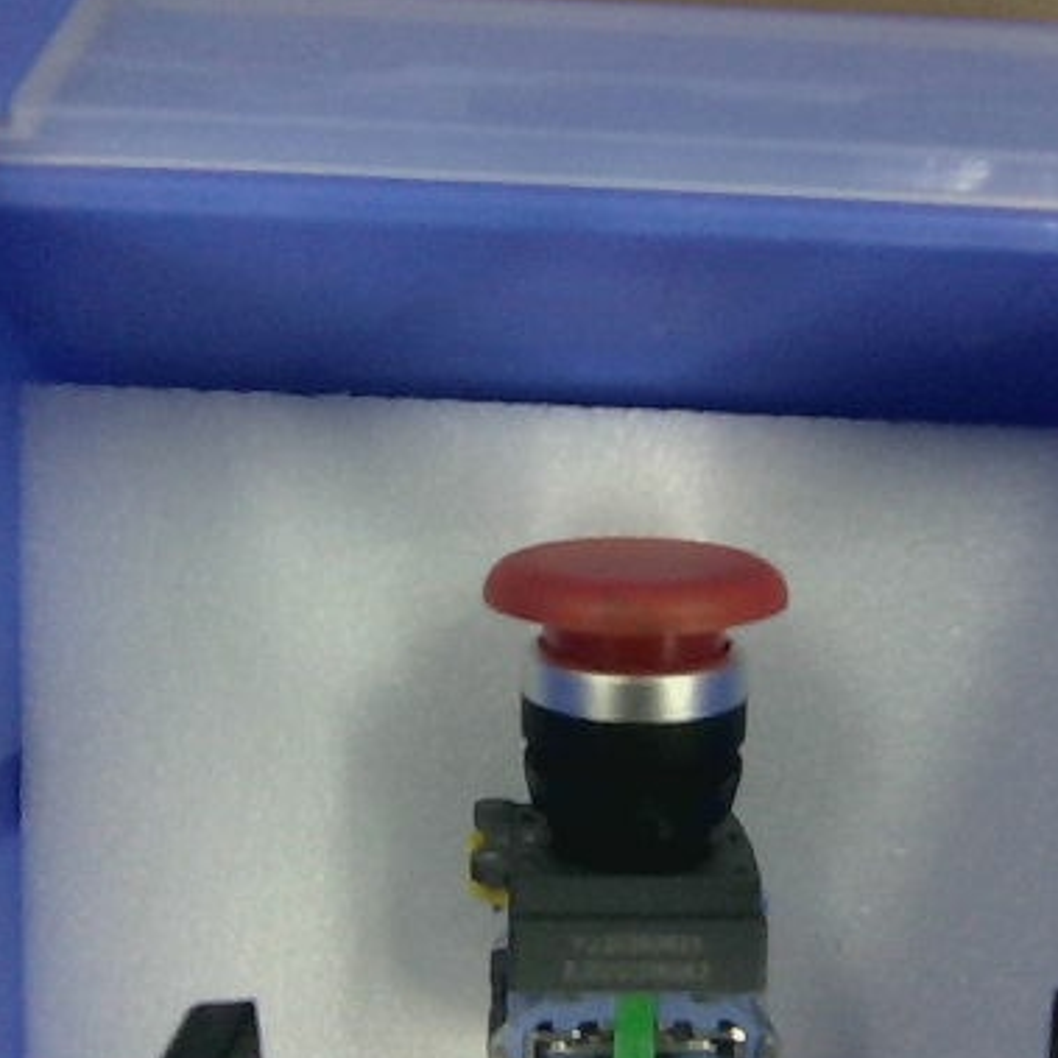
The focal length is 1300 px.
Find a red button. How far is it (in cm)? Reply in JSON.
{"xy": [618, 601], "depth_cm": 15.7}
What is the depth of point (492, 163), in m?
0.147
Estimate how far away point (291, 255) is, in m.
0.154
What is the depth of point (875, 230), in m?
0.150
